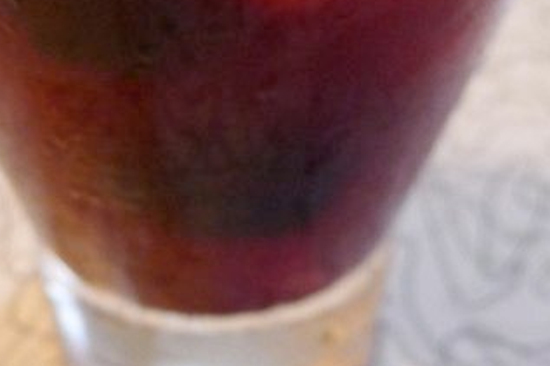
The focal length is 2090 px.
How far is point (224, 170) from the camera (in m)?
0.24
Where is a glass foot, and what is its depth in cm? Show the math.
Pixel: (216, 358)
Opposite edges: (66, 358), (368, 354)
Apparent size = sqrt((368 - 66)^2 + (358 - 354)^2) = 302 px
Real size ≈ 3.9 cm
Depth = focal length * real size / apparent size = 2090 * 3.9 / 302 = 27.0 cm
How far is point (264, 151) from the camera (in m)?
0.24
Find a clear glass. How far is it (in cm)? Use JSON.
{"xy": [219, 19], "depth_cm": 22.2}
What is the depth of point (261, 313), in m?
0.27
